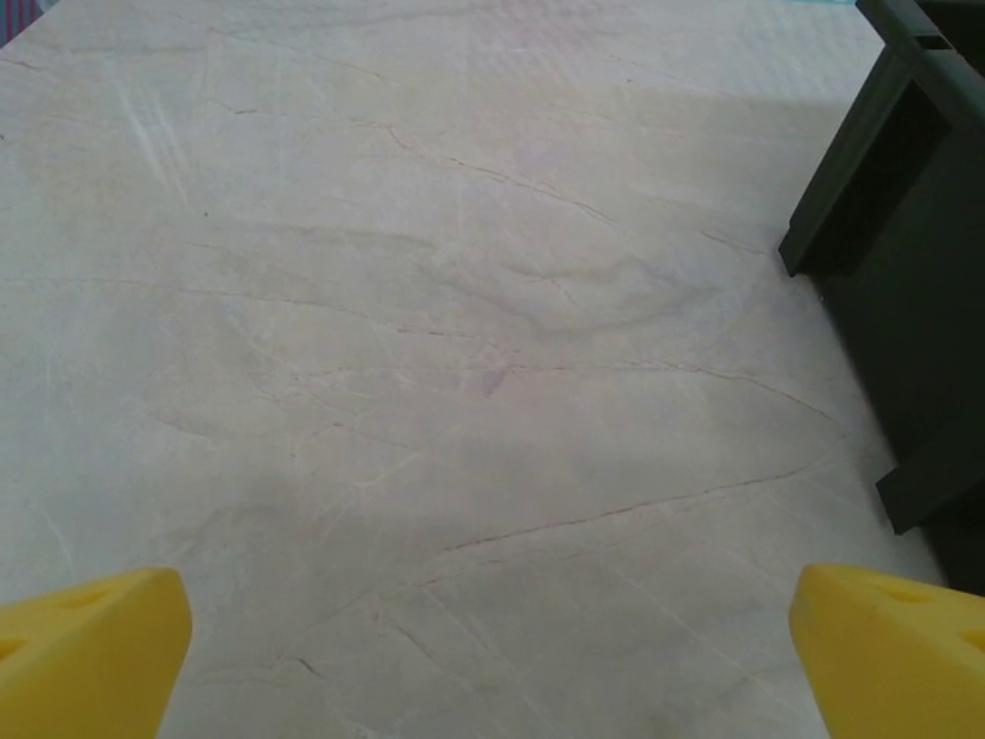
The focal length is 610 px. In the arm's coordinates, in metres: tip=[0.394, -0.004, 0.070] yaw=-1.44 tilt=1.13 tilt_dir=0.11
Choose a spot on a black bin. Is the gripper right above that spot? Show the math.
Black bin: at (887, 222)
Going straight down, the gripper lands at: (476, 677)
Error right in the picture: about 0.113 m
Error up in the picture: about 0.107 m
Picture right, in the arm's axes = (cos(yaw), sin(yaw)) = (cos(-1.44), sin(-1.44)) = (0.130, -0.991)
Picture up, in the arm's axes = (-sin(yaw), cos(yaw)) = (0.991, 0.130)
Move = error right * picture right + error up * picture up = 0.113 * (0.130, -0.991) + 0.107 * (0.991, 0.130) = (0.121, -0.098) m
Goal = tip + move = (0.394, -0.004) + (0.121, -0.098) = (0.515, -0.102) m
Distance to move = sqrt(0.121^2 + (-0.098)^2) = 0.156 m
Lined up (within 0.02 m)? 0.156 >= 0.02, so no
